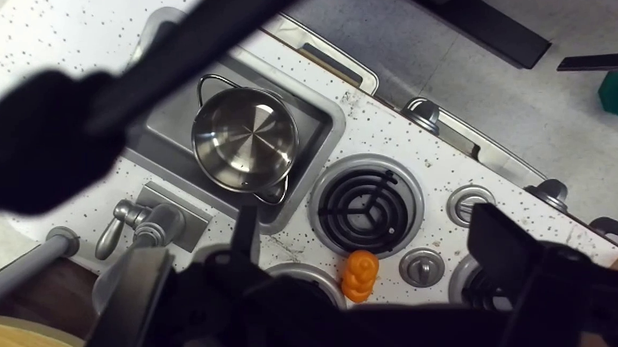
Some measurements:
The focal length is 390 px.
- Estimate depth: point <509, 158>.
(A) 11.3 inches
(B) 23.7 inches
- B
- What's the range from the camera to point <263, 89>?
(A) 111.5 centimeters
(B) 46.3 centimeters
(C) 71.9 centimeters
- B
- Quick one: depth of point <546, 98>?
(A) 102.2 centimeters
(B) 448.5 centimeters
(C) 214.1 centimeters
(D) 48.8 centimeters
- A
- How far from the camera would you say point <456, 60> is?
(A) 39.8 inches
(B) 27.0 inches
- A
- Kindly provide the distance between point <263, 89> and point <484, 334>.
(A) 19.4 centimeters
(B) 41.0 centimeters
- B
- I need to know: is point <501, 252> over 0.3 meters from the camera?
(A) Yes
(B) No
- B
